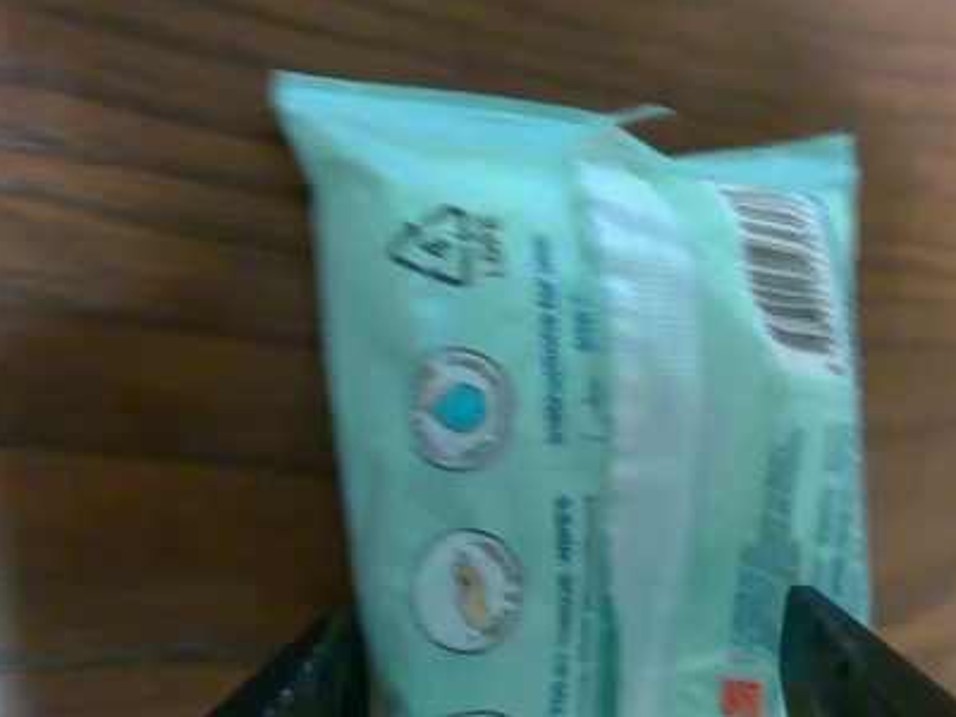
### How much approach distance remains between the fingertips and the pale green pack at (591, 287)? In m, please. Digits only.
0.010

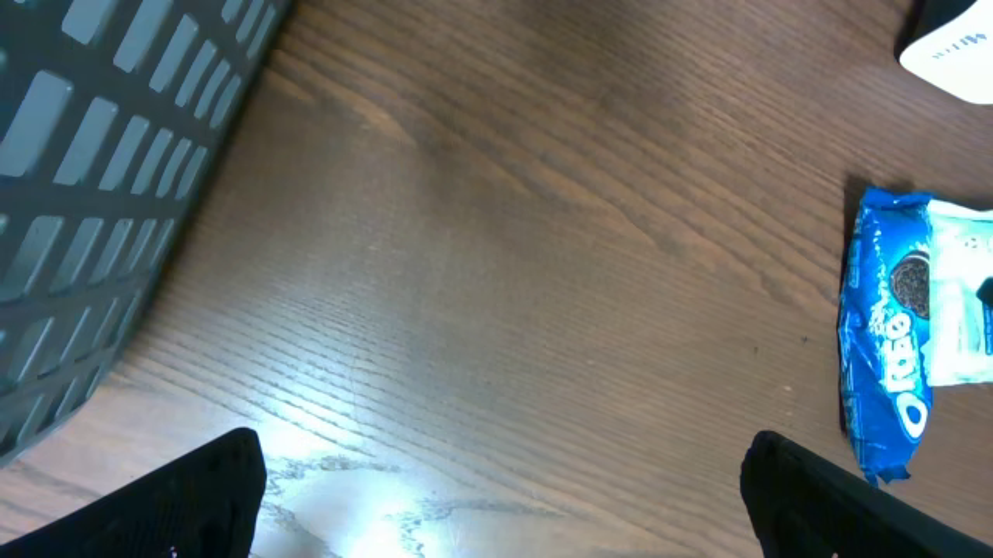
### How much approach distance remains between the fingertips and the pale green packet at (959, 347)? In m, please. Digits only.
0.217

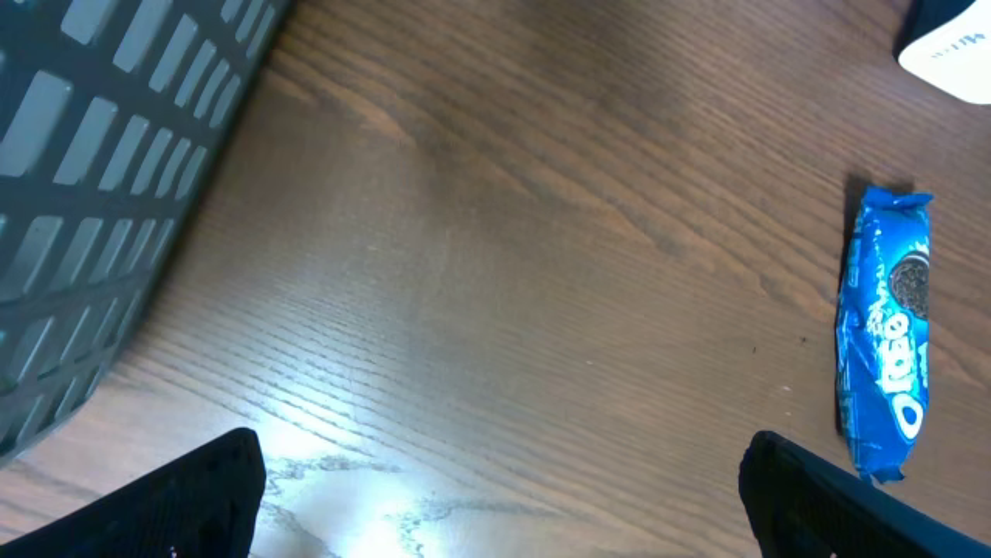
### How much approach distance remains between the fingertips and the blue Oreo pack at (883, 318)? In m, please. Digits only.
0.215

